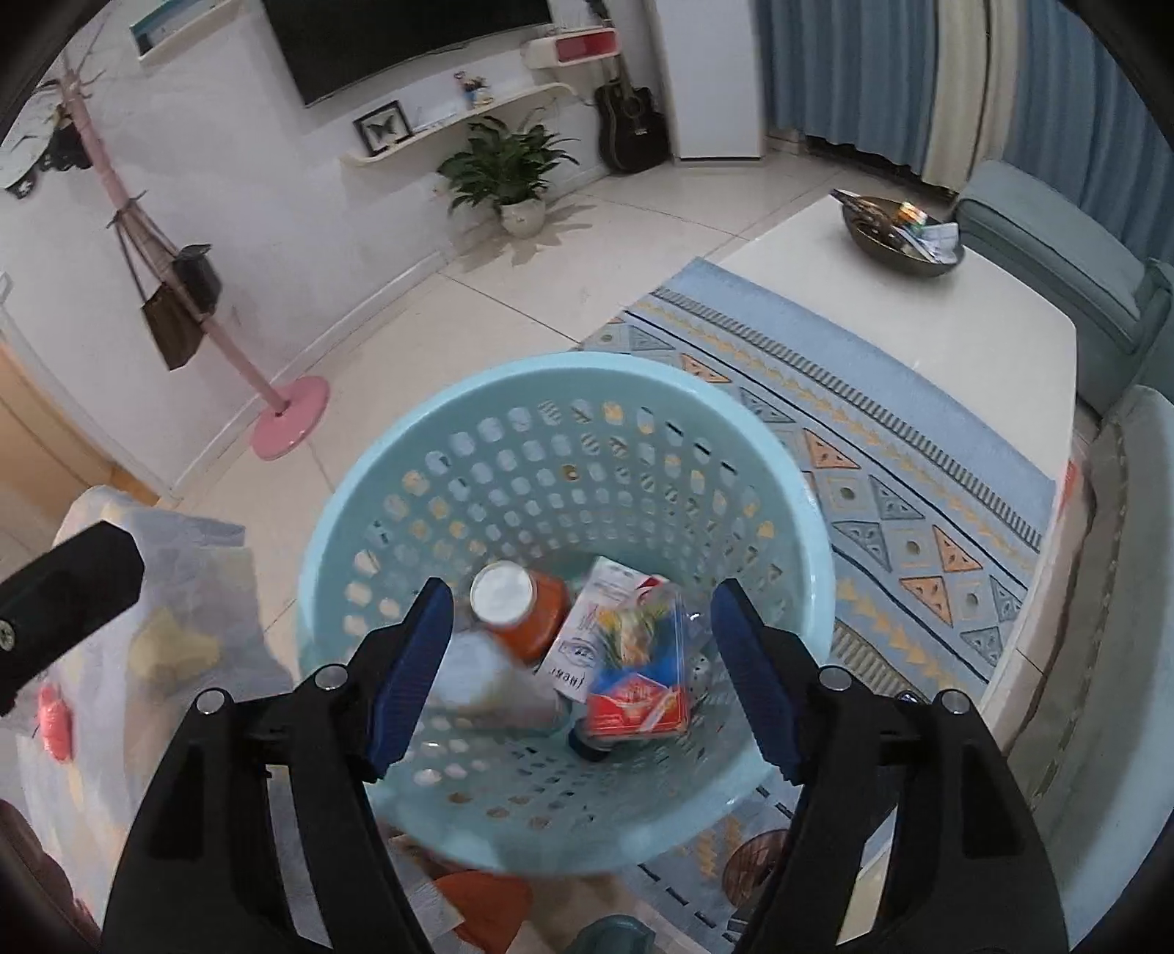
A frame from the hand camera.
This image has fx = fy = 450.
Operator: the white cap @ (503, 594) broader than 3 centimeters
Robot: Yes
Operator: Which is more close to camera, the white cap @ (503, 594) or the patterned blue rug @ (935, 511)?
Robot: white cap
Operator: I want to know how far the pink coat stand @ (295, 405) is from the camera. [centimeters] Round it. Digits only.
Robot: 136
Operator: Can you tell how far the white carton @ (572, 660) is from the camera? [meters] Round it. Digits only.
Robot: 0.37
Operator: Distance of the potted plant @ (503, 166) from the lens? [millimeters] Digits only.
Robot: 1352
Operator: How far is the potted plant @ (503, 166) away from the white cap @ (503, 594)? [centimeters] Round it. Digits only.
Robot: 161
